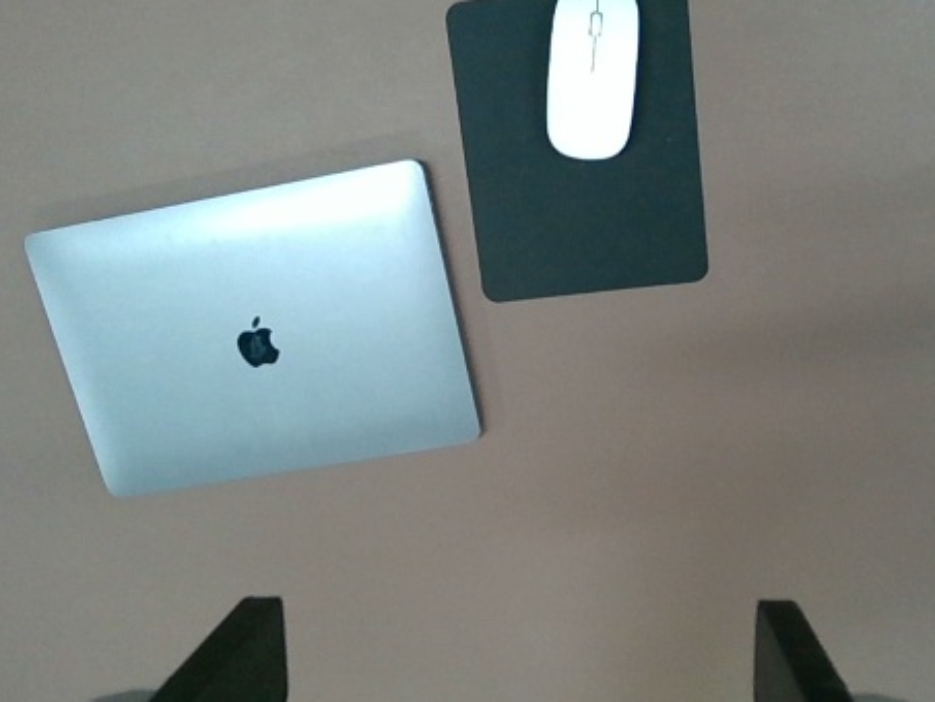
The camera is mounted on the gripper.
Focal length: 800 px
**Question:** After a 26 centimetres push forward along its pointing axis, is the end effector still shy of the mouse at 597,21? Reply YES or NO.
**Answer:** YES

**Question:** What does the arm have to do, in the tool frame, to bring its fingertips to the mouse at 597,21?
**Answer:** Go 1.1 inches right, 9.3 inches up and 14.9 inches forward.

